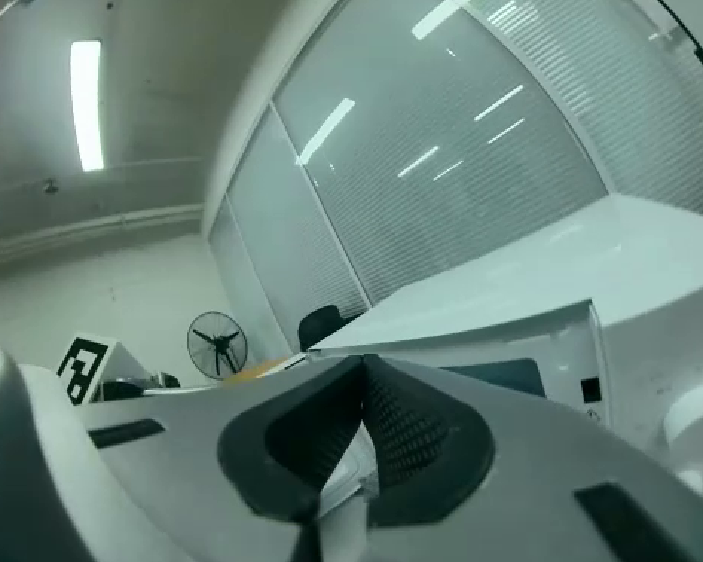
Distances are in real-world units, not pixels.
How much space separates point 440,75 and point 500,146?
0.351 m

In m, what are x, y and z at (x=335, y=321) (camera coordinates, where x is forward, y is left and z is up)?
(1.277, 0.093, -0.233)

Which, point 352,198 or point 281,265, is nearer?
point 352,198

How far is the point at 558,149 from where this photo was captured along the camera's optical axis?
1.481 feet

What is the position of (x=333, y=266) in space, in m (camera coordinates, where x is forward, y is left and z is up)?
(1.260, 0.101, 0.078)

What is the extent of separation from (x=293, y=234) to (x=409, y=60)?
114.4cm

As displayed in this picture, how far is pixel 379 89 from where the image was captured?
0.740 meters

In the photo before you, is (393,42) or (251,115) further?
(251,115)

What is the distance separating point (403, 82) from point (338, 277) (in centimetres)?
100.4

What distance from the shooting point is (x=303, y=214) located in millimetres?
1289

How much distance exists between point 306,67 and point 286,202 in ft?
2.762

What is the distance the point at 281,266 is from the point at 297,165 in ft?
2.389

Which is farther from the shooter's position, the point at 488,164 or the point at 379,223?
the point at 379,223

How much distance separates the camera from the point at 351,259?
3.857 ft

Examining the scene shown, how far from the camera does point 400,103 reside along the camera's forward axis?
0.714 meters

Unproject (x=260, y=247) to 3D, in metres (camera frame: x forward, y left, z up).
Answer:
(1.723, 0.731, 0.256)

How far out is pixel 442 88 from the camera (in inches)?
23.42

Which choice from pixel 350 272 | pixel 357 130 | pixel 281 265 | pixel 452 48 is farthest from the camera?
pixel 281 265

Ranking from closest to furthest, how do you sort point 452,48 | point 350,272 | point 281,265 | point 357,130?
point 452,48 → point 357,130 → point 350,272 → point 281,265

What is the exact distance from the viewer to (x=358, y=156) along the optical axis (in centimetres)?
93.6

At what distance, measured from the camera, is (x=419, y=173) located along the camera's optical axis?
2.584 ft

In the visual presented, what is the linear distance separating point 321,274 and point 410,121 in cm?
94.5

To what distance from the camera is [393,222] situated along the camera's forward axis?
3.122 feet
